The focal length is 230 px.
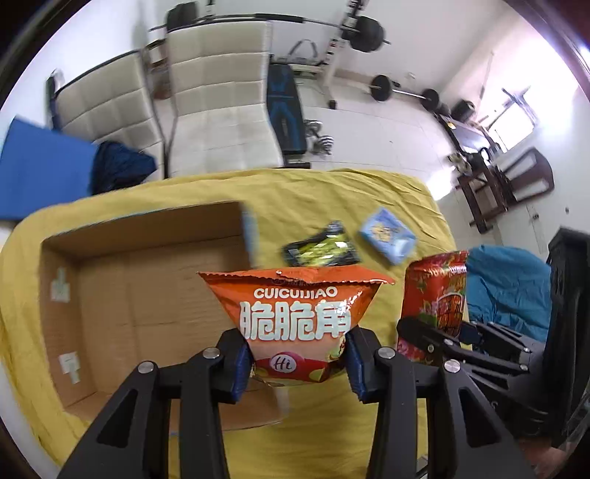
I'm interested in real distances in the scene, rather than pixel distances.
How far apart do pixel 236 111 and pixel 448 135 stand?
8.113ft

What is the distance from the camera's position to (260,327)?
0.281 feet

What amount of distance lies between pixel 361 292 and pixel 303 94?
1998 millimetres

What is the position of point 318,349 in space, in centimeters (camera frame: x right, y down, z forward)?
(0.9, 4.0, 8.5)

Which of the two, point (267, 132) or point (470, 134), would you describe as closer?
point (267, 132)

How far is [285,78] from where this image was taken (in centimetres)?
130.3

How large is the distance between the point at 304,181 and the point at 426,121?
8.101ft

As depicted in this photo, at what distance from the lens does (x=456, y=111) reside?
2034 mm

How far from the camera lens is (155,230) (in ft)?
0.84

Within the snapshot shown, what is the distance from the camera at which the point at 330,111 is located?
157.6 cm

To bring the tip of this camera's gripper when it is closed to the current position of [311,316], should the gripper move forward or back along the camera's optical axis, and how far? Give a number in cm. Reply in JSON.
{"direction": "back", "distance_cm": 4.3}

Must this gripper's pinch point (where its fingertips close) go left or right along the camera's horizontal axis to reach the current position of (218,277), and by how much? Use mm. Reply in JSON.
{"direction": "left", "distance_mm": 34}

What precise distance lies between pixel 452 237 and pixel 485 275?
508 mm

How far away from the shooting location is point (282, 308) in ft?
0.29

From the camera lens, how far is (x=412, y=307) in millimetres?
177

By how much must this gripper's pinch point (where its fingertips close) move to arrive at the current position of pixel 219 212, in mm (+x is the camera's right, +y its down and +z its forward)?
(-94, -82, 135)

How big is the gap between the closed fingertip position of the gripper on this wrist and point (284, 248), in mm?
240

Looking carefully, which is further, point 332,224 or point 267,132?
point 267,132

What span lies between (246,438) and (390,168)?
174.8 cm

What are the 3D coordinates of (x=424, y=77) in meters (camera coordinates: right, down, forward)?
(1.476, -1.991, 1.702)

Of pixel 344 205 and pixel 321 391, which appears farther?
pixel 344 205

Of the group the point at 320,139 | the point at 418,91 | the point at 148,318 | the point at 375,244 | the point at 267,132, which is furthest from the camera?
the point at 418,91

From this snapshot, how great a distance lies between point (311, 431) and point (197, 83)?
3.723 ft

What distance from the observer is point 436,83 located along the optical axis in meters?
1.75

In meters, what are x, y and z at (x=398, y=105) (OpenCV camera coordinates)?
(1.094, -1.554, 1.875)

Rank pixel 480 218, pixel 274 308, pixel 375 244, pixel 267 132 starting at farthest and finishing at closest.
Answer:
pixel 480 218
pixel 267 132
pixel 375 244
pixel 274 308

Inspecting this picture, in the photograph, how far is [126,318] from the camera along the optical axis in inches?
10.78
